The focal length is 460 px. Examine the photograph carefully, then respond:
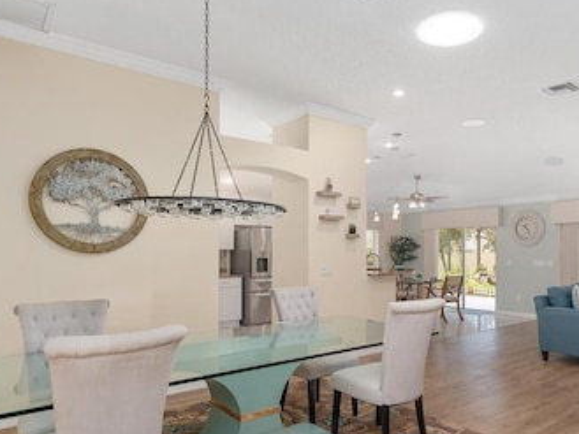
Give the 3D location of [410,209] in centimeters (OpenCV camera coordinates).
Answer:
(324, -16, 1154)

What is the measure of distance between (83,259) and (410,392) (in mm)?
2748

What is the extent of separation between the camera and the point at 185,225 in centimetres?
436

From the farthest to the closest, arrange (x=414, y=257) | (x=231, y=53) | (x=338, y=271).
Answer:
1. (x=414, y=257)
2. (x=338, y=271)
3. (x=231, y=53)

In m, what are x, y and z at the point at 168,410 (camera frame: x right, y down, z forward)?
(-0.94, 1.58, 3.80)

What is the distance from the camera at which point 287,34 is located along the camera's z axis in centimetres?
347

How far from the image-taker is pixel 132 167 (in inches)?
163

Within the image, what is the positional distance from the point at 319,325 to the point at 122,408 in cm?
199

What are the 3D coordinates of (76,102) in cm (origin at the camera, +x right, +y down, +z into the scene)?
(-159, -87, 399)

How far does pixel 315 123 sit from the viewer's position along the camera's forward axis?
508 cm

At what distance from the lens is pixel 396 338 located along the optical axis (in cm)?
270

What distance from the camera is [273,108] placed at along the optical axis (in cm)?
510

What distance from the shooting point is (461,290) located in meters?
9.30

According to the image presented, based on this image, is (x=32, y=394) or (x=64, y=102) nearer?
(x=32, y=394)

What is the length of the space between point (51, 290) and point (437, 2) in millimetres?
3443

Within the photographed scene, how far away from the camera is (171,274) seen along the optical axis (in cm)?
427

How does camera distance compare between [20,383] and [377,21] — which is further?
[377,21]

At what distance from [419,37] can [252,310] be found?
5797 mm

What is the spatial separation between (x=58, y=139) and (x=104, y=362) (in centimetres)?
263

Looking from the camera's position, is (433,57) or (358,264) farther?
(358,264)

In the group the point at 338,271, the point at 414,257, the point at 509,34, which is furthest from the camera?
the point at 414,257

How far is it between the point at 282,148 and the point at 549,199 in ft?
20.7

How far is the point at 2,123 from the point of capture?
3736 mm
